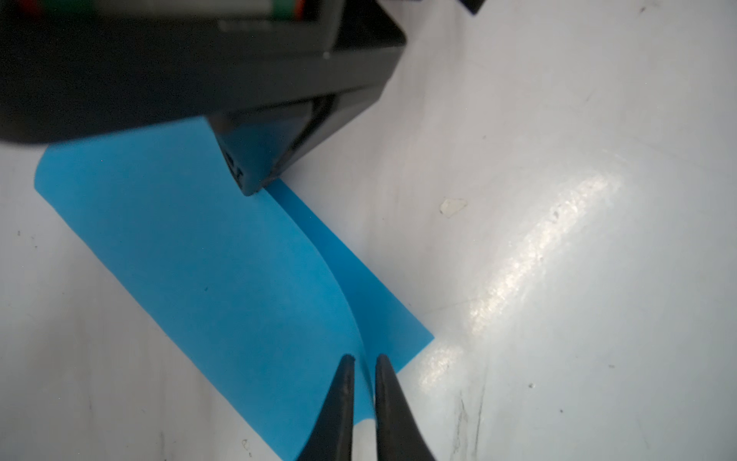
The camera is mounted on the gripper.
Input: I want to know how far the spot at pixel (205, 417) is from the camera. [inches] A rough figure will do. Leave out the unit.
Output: 6
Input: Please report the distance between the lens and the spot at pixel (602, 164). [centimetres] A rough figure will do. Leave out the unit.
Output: 10
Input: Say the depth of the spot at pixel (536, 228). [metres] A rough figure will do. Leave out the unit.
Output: 0.10
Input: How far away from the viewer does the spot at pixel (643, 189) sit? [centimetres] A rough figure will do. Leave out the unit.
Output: 10
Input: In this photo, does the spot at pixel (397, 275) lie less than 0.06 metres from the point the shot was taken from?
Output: No.
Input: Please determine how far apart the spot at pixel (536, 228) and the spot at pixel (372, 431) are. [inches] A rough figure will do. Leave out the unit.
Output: 5
